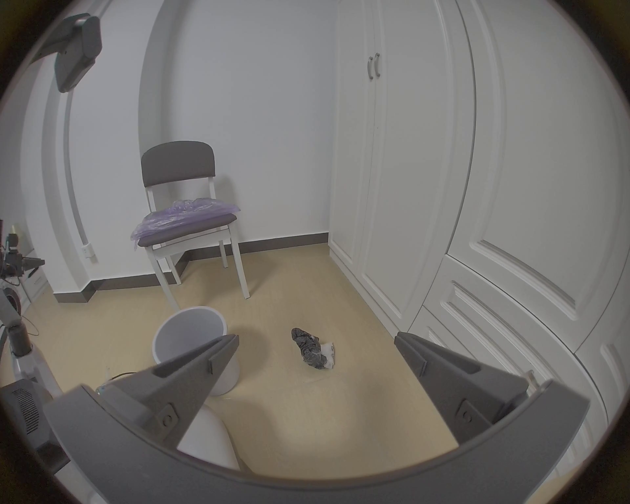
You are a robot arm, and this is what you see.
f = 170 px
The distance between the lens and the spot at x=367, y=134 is 60cm.
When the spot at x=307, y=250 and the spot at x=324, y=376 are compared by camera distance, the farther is the spot at x=307, y=250.
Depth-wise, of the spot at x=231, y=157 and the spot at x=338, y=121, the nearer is the spot at x=338, y=121.
